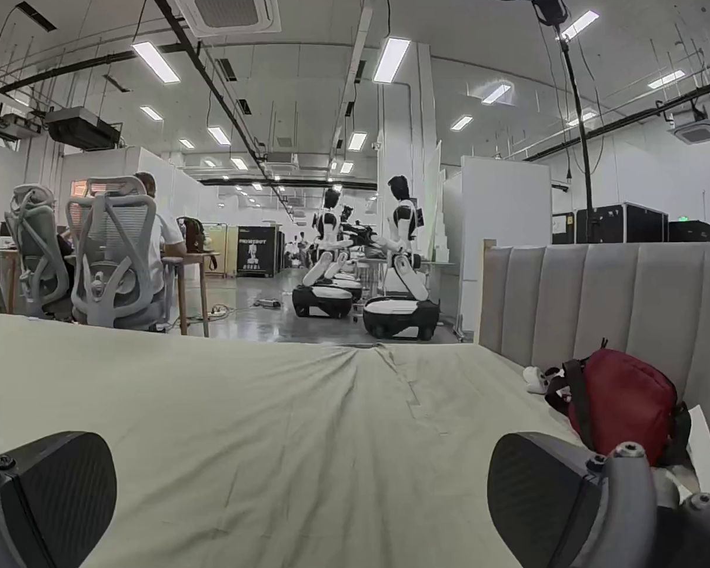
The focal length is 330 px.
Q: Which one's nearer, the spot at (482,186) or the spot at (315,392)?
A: the spot at (315,392)
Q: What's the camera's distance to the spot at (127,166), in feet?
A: 18.1ft
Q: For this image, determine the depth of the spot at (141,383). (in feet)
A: 2.0ft
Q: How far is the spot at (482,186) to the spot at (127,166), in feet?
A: 21.4ft
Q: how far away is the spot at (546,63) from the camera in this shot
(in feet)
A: 17.1ft
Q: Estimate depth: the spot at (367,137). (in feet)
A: 22.9ft
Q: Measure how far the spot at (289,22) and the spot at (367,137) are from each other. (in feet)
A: 10.0ft
